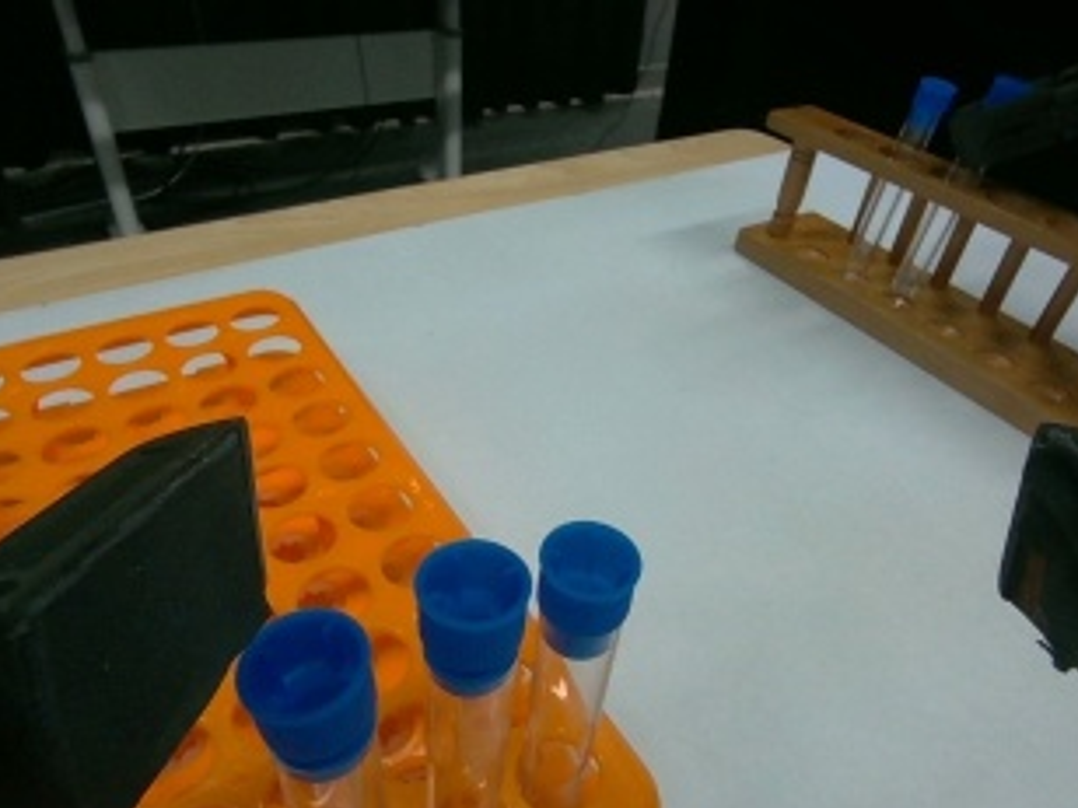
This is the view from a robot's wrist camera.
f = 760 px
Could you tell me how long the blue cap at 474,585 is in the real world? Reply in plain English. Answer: It measures roughly 0.9 in.
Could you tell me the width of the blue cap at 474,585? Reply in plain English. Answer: That'd be about 0.5 in.
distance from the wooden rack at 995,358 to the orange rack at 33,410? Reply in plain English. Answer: About 16.1 in apart.
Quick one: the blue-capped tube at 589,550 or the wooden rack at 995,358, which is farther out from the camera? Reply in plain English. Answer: the wooden rack
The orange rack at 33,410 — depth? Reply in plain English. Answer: Roughly 9.3 in from the viewpoint.
